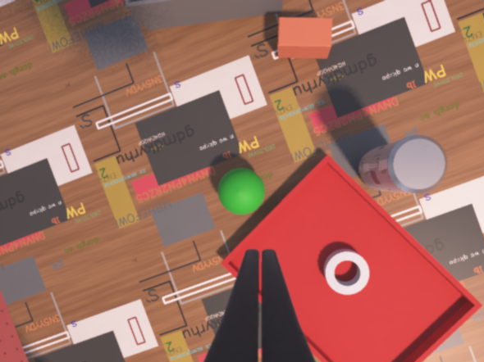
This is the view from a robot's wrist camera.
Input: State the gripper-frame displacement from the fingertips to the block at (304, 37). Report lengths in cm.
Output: About 5.0 centimeters to the right, 12.0 centimeters up and 30.6 centimeters forward.
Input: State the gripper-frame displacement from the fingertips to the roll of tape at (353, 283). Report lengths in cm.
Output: About 11.3 centimeters to the right, 16.6 centimeters down and 24.9 centimeters forward.
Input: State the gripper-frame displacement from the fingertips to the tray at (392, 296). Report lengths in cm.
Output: About 16.6 centimeters to the right, 18.9 centimeters down and 25.6 centimeters forward.
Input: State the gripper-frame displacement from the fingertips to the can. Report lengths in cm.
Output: About 12.8 centimeters to the right, 0.0 centimeters up and 17.4 centimeters forward.
